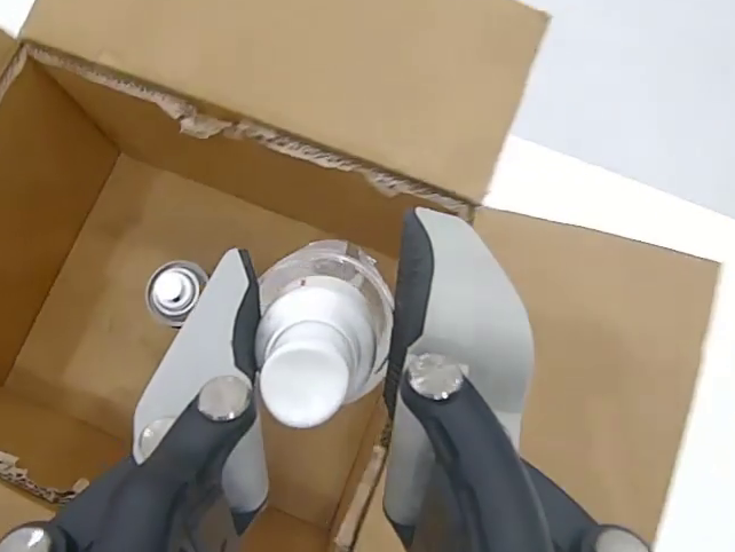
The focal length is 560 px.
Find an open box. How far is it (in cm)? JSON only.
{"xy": [65, 198], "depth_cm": 44.2}
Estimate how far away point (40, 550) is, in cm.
7.2
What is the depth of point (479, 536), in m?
0.068
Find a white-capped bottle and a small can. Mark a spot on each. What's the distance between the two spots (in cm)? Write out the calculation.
White-capped bottle: at (317, 342), depth ~ 10.0 cm
Small can: at (178, 292), depth ~ 35.1 cm
Difference in the image plane ~ 10.4 cm
Depth difference = 35.1 - 10.0 = 25.1 cm
Total distance = sqrt(difference in the image plane**2 + depth difference**2) = sqrt(10.4**2 + 25.1**2) = 27.2 cm
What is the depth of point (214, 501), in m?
0.083
